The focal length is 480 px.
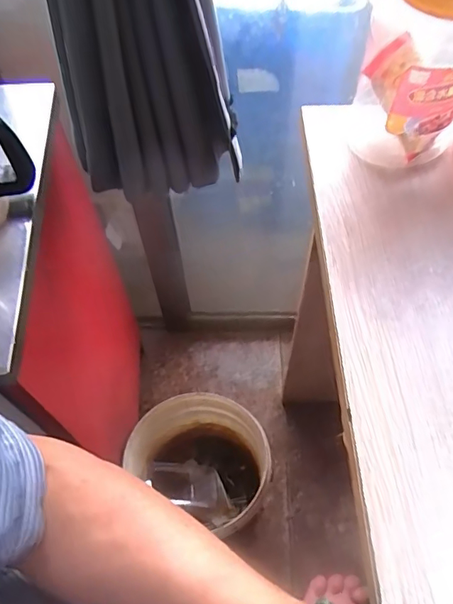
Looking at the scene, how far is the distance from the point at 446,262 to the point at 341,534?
757mm

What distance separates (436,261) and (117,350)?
96.5 centimetres

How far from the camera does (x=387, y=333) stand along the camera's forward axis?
0.395 metres

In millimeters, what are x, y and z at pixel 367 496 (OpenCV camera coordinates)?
(101, 140, 324)

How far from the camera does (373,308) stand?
40.7 cm

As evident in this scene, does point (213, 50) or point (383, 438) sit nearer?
point (383, 438)

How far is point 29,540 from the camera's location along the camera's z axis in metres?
0.305

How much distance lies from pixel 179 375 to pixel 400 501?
92.3cm

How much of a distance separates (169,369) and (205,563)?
964mm

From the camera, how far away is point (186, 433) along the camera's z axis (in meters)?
1.059

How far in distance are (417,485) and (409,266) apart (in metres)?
0.195

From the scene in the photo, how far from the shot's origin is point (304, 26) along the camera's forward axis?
2.985ft

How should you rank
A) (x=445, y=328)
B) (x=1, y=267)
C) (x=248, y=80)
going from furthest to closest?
1. (x=248, y=80)
2. (x=1, y=267)
3. (x=445, y=328)

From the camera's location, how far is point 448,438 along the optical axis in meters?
0.344

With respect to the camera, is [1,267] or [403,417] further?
[1,267]

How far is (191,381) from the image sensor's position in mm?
1213

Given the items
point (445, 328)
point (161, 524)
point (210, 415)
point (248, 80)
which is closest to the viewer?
point (161, 524)

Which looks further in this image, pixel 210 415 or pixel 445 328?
pixel 210 415

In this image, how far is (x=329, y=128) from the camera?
0.538 metres

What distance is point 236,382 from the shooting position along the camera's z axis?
3.966 ft

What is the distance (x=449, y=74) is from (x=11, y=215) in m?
0.464

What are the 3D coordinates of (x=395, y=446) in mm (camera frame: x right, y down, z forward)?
(127, 110, 344)

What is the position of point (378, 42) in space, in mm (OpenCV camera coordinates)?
(139, -230, 454)
